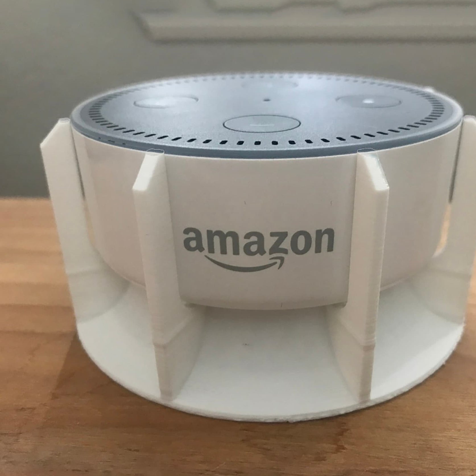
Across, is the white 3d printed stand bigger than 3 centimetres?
yep
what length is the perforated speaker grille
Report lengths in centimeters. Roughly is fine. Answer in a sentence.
Based on the photo, the length of the perforated speaker grille is estimated at 9 centimetres.
